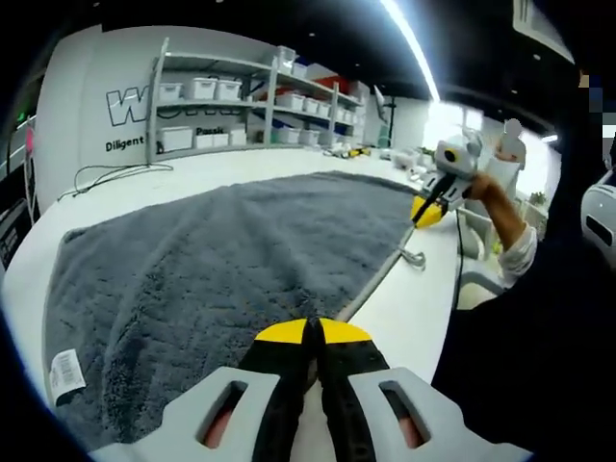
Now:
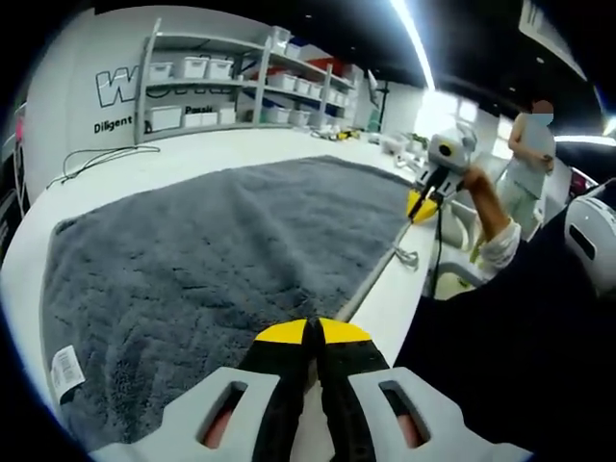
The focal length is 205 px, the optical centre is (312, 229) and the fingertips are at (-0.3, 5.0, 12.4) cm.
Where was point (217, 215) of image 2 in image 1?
[223, 223]
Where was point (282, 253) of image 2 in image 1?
[286, 256]
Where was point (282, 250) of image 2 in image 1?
[286, 254]
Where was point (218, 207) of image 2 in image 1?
[226, 216]
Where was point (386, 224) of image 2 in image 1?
[391, 228]
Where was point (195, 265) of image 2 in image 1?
[200, 268]
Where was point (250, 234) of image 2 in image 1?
[255, 239]
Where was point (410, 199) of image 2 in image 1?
[415, 205]
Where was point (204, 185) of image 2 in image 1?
[213, 198]
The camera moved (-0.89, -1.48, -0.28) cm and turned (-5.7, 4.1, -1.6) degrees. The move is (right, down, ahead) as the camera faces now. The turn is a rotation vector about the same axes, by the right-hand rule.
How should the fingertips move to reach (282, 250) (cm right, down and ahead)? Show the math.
Same point in image 1: (286, 254)
Lens distortion: small
Without the rotation = (286, 254) rotated by (5.7, -4.1, 1.6) degrees = (271, 233)
Parallax in y = 233 - 250 = -17 px
Pixels from centre = 233 - 229 = 4 px
Depth = (focal length * move down - pixels from centre * move ahead) / parallax = (205 * (-1.48) - 4 * (-0.28)) / (-17) = (-303.4 - (-1.12)) / (-17) = -302.28 / (-17) = 17.8 cm
Right of the camera = (x - centre x) * depth / focal length = (282 - 312) * 17.8 / 205 = -2.6 cm
Down from the camera = (y - centre y) * depth / focal length = (250 - 229) * 17.8 / 205 = 1.8 cm
Offset = (right, down, depth) - fingertips = (-2.6, 1.8, 17.8) - (-0.3, 5.0, 12.4) = (-2.3, -3.2, 5.4) cm
If I closed now, would that point be between the fingertips? no
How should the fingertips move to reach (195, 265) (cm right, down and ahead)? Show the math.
Same point in image 1: (200, 268)
Lens distortion: significant, but it mostly cancels in the depth
Without the rotation = (200, 268) rotated by (5.7, -4.1, 1.6) degrees = (181, 245)
Parallax in y = 245 - 265 = -20 px
Pixels from centre = 245 - 229 = 16 px
Depth = (focal length * move down - pixels from centre * move ahead) / parallax = (205 * (-1.48) - 16 * (-0.28)) / (-20) = (-303.4 - (-4.48)) / (-20) = -298.92 / (-20) = 14.9 cm
Right of the camera: about -9.7 cm
Down from the camera: about 3.0 cm
Offset = (right, down, depth) - fingertips = (-9.7, 3.0, 14.9) - (-0.3, 5.0, 12.4) = (-9.4, -2.0, 2.5) cm
If I closed now, would that point be between the fingertips? no
